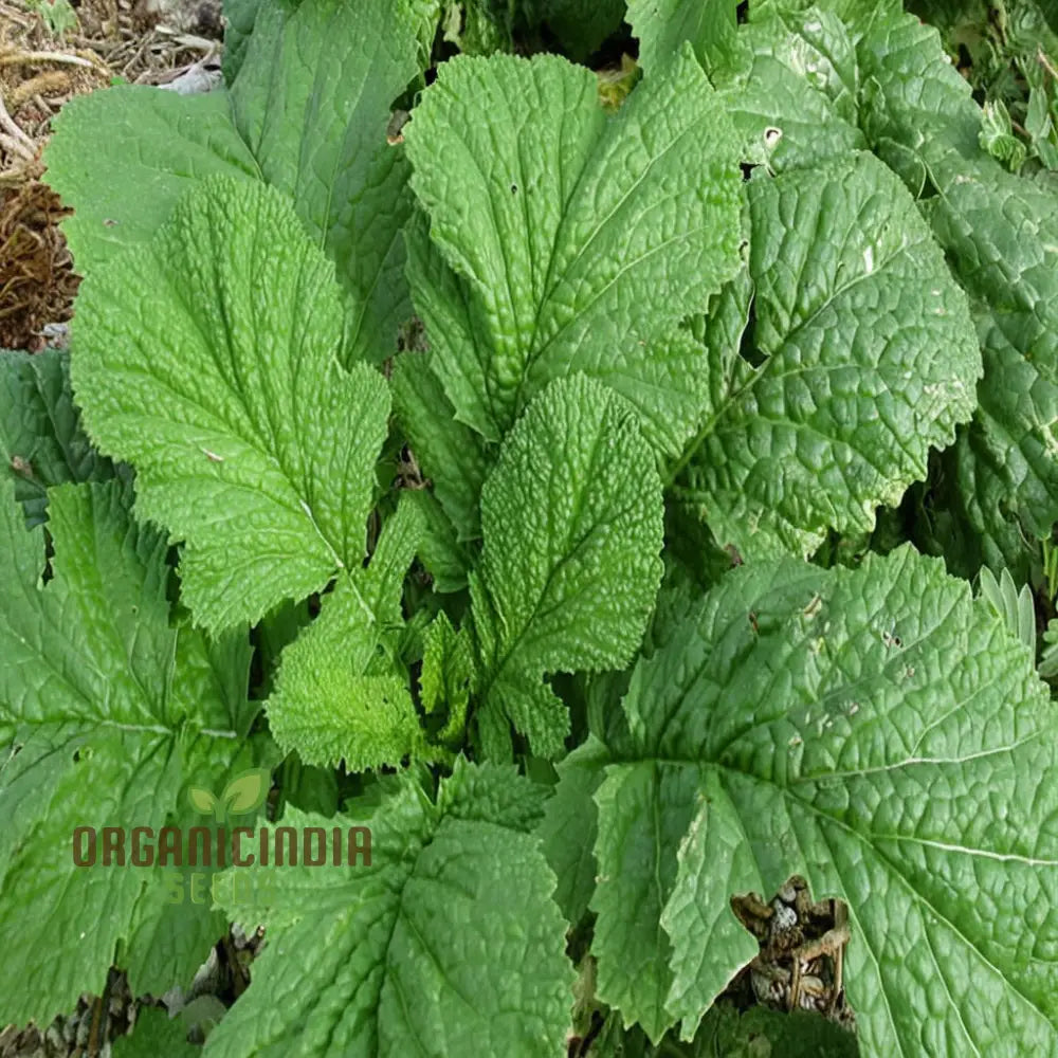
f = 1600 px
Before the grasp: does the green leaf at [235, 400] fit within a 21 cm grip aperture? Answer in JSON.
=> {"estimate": true}
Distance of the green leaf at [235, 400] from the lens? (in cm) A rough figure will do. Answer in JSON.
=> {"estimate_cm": 59}
